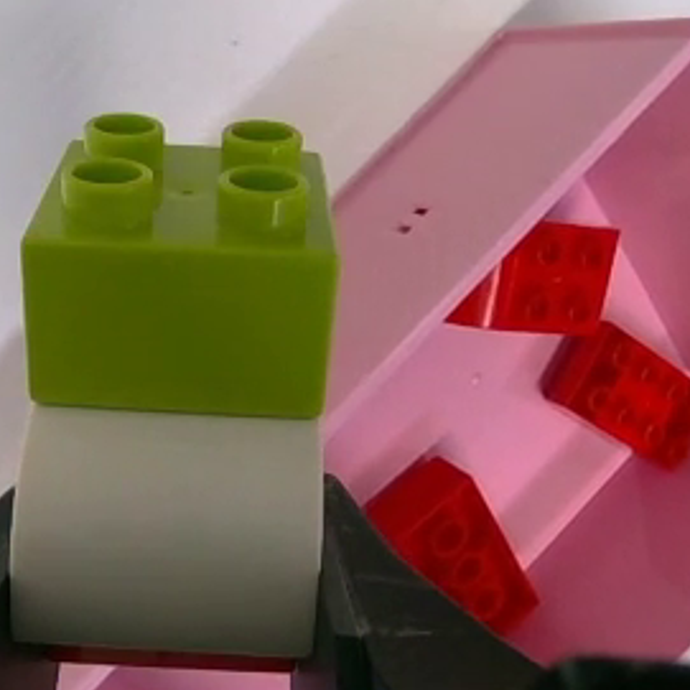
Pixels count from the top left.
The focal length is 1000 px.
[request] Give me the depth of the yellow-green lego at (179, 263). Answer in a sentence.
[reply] Along the camera's viewing axis, the yellow-green lego at (179, 263) is 10 cm out.
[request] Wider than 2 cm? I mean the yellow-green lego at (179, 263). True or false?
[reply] true
